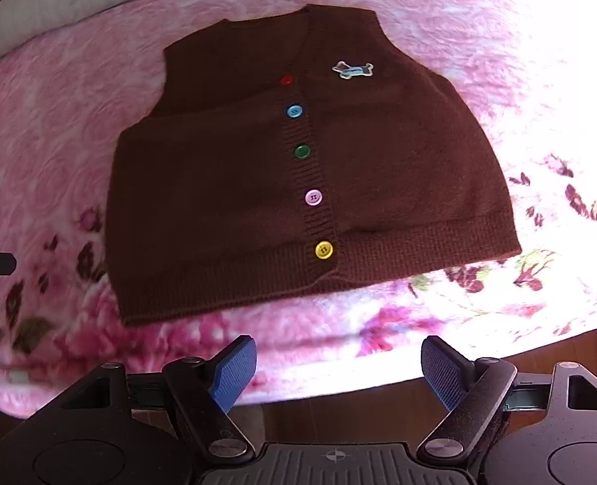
Prompt: At which pixel can you see the brown knit vest, and how far away, in m? Write 'unknown' for anything that's not in the picture.
Response: [248, 189], 0.398 meters

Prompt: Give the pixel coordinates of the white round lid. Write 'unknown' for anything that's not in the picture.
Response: unknown

Prompt: Who is nearer to the camera, the surface at [578, 61] or the surface at [106, 344]?
Response: The surface at [106, 344].

